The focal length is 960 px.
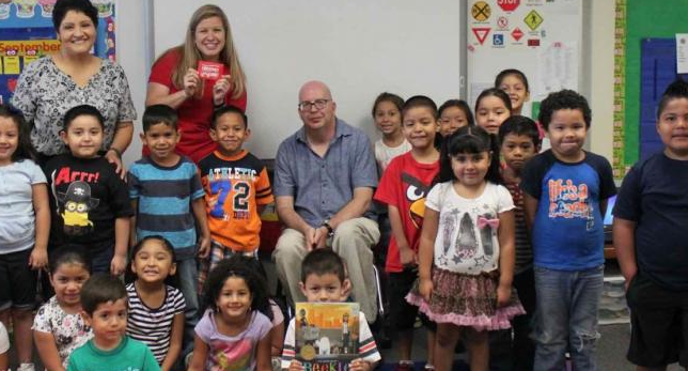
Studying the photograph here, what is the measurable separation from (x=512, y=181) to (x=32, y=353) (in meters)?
2.30

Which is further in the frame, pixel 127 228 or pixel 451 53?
pixel 451 53

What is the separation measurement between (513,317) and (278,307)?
0.94 meters

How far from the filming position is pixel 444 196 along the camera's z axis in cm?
369

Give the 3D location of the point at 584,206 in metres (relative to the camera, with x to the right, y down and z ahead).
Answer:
(0.90, 0.08, 3.63)

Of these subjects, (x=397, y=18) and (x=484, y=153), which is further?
(x=397, y=18)

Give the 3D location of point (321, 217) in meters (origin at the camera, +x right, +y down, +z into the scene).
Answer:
(-0.10, 0.15, 4.38)

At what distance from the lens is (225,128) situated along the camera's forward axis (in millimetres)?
4152

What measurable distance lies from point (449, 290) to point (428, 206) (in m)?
0.32

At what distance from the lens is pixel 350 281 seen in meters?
4.07

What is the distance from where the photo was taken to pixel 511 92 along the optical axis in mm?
4667

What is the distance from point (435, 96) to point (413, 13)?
44cm

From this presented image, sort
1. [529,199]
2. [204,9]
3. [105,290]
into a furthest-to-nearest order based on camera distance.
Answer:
1. [204,9]
2. [529,199]
3. [105,290]

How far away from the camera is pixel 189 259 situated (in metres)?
4.08

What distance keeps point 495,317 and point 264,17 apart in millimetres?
2063

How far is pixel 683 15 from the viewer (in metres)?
5.55

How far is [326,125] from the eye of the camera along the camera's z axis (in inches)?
176

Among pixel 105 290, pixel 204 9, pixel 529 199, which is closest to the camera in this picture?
pixel 105 290

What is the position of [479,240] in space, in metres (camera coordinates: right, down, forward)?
(0.51, 0.20, 3.62)

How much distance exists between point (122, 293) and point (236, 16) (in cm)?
208

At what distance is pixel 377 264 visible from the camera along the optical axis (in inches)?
175

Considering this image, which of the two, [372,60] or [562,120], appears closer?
[562,120]

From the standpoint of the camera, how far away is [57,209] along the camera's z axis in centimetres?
391
